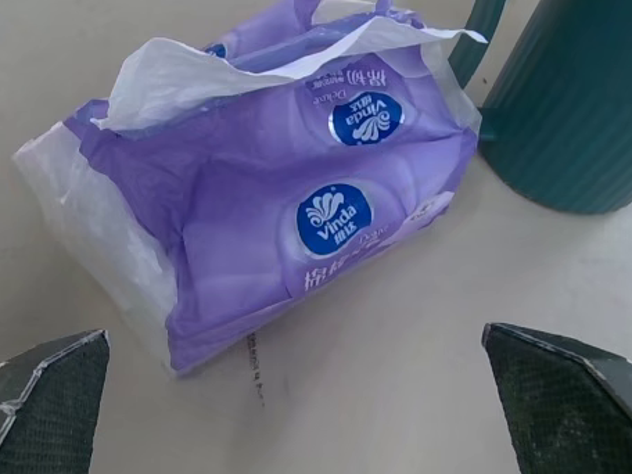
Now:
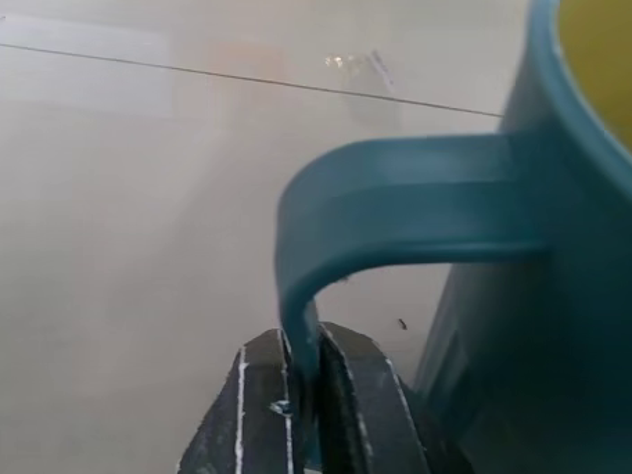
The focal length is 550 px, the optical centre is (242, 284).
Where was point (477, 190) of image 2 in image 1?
out of view
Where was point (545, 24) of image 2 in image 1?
out of view
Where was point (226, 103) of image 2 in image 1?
out of view
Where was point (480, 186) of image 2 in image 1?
out of view
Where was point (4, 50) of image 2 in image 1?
out of view
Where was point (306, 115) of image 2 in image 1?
out of view
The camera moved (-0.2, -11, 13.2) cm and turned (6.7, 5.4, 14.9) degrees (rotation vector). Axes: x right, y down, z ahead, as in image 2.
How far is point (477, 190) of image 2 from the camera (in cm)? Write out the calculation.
Match in image 1: out of view, so can't triangulate
Depth ≈ 6.5 cm
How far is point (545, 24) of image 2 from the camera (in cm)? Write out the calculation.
Match in image 1: out of view, so can't triangulate
Depth ≈ 6.3 cm
